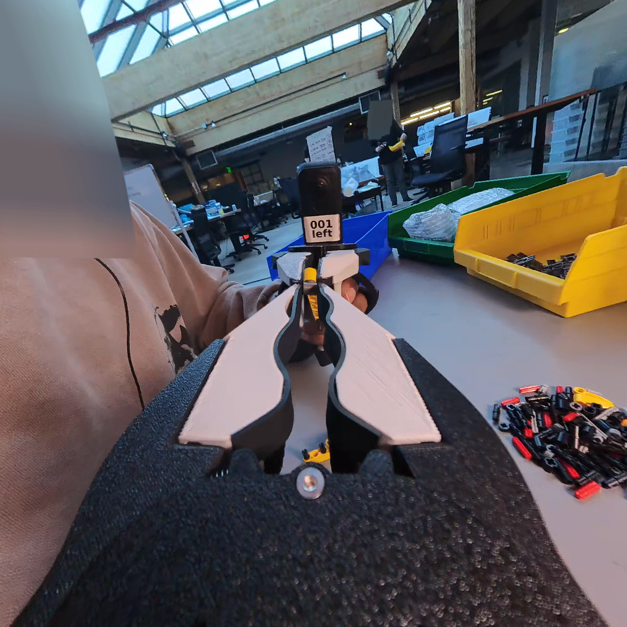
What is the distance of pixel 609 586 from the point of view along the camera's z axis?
0.135 metres

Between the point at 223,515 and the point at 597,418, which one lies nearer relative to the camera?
the point at 223,515

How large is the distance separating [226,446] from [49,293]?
22.0 centimetres

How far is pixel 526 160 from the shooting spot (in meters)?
4.384

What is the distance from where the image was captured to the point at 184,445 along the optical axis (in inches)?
2.44

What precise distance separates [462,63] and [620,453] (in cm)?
616.3

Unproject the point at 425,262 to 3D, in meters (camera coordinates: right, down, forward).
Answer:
(0.244, -0.111, 0.574)

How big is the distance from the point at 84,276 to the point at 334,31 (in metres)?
5.808

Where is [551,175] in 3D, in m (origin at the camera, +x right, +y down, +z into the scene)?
(0.486, -0.282, 0.537)

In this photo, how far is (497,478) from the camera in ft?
0.185

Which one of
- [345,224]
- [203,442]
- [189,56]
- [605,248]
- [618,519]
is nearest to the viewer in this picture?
[203,442]

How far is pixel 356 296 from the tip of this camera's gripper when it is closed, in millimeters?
111

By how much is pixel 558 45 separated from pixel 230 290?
265.65 inches

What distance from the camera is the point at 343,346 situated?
92 millimetres

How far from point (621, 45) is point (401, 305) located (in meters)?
5.836

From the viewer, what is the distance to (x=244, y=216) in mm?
4658

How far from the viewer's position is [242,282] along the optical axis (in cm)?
342.3

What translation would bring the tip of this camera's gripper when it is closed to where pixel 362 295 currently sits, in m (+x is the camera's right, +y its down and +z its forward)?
(0.048, -0.004, 0.108)

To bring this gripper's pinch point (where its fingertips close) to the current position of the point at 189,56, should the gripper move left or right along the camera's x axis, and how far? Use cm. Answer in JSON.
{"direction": "left", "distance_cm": 192.5}

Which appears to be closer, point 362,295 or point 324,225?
point 362,295

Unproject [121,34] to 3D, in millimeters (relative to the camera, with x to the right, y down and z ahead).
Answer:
(-3259, -4754, 4477)

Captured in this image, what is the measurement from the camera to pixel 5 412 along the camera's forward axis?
0.143 m

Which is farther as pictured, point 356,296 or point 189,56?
point 189,56

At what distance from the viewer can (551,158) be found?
4.718 m

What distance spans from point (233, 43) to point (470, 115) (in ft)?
12.114

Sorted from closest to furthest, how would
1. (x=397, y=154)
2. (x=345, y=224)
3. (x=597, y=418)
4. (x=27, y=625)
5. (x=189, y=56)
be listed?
(x=27, y=625), (x=597, y=418), (x=345, y=224), (x=397, y=154), (x=189, y=56)

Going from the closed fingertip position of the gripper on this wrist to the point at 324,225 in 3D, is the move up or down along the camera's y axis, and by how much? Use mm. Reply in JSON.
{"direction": "up", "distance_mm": 83}
